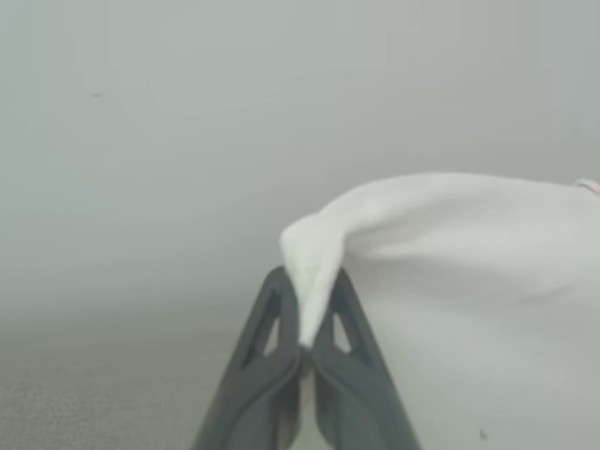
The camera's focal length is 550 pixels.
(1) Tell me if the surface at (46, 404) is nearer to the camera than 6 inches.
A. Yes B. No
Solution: B
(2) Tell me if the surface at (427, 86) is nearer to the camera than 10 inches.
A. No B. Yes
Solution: A
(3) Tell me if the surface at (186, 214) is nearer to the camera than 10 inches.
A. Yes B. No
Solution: B
